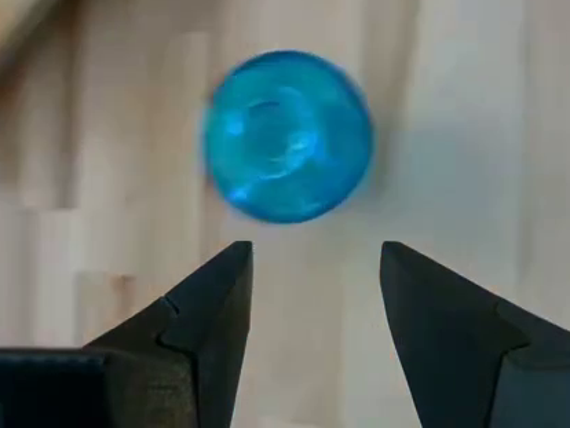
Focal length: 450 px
**Question:** How far ahead of the fingertips, in the direction they point, is the round teal vase?
**Answer:** Around 6.1 cm.

**Question:** the move, not forward, that aims the claw at the round teal vase?
**Answer:** 0.9 cm left, 1.6 cm up.

